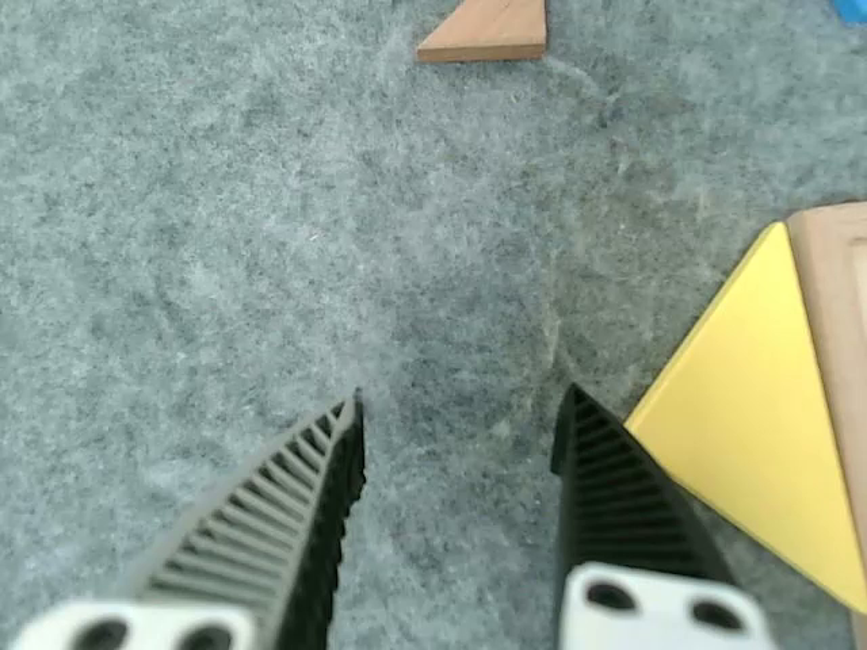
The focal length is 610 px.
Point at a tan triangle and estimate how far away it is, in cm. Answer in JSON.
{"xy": [488, 33], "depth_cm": 15.2}
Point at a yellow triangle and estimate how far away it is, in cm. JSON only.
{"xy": [759, 393], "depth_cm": 14.3}
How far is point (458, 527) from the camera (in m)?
0.151
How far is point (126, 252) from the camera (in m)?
0.171
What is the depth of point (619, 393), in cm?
14.9
